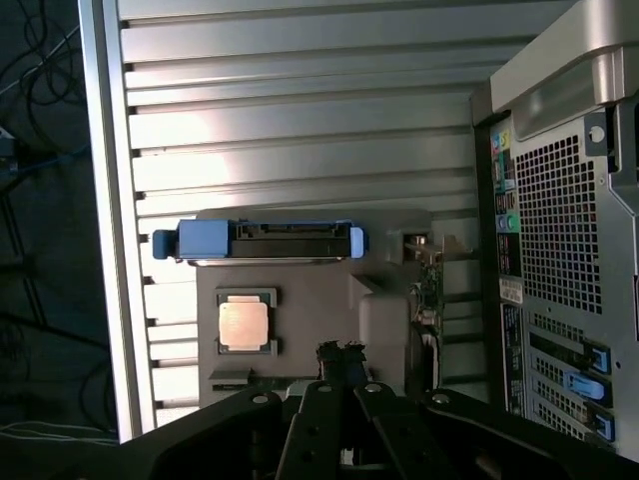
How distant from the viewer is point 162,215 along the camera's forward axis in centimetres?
37.1

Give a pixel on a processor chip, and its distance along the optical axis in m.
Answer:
(245,322), 0.350 m

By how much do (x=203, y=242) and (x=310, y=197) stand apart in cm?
17.4

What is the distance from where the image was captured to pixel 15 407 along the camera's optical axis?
120.8cm

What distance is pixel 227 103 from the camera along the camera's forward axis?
36.7 centimetres

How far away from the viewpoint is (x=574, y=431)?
0.296m

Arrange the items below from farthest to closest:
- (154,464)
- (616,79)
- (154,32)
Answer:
(154,32)
(616,79)
(154,464)

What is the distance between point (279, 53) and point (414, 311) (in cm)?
27.3

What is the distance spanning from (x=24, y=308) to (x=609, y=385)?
142.2 cm

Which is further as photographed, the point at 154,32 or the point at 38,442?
the point at 38,442

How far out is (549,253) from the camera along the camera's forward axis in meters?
0.279

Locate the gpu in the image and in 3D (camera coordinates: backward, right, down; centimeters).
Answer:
[429, 290], at (-31.0, 8.8, 3.6)

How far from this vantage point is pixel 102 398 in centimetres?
120.2

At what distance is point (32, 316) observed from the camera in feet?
3.847

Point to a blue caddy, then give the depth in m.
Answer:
[261,243], 0.216 m

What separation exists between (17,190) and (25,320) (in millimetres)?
416

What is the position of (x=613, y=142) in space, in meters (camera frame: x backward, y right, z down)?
(-0.222, 0.169, -0.058)

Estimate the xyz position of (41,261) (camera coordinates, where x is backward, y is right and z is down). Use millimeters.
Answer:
(-1172, -835, 50)

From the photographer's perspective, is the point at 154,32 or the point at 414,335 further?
the point at 154,32

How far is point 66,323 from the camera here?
1175mm
